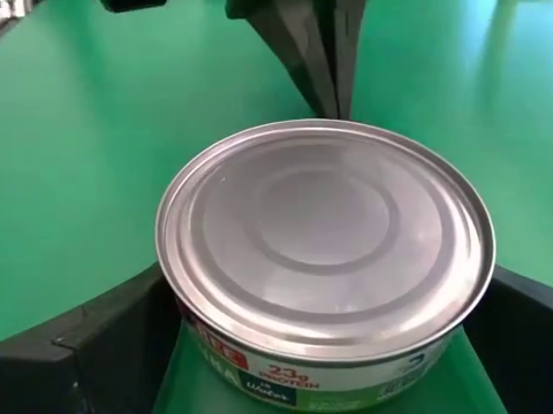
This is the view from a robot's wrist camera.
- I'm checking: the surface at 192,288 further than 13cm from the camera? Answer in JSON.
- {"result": false}
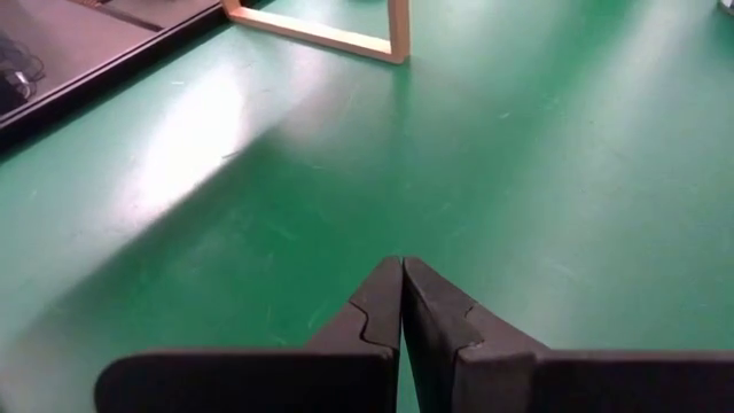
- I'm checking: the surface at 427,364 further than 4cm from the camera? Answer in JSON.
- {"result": true}
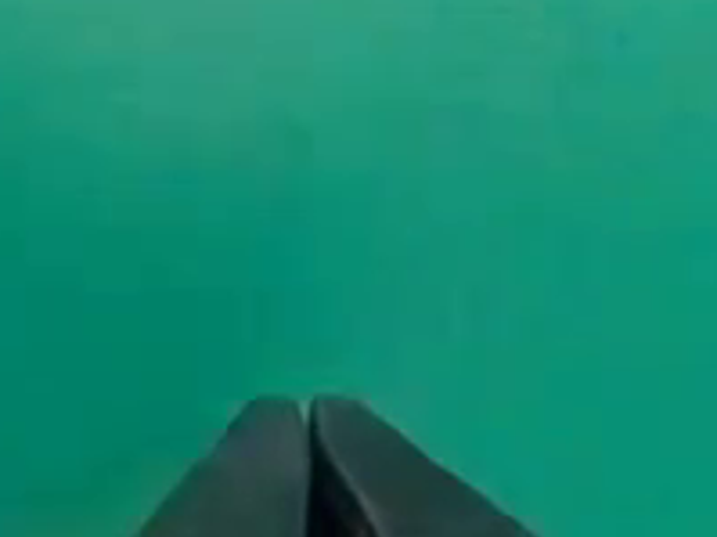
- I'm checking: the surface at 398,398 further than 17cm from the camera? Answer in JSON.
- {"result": false}
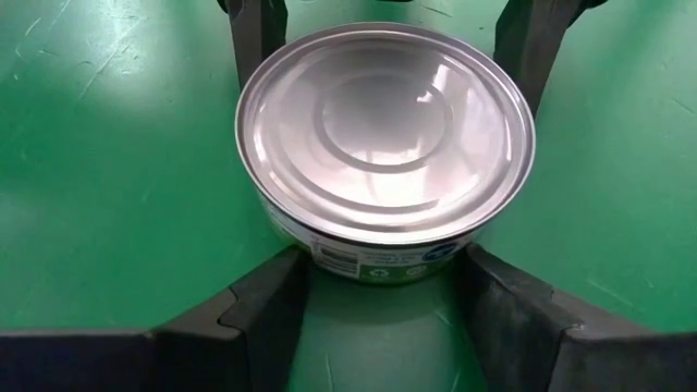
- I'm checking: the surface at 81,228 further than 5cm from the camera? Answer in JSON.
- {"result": true}
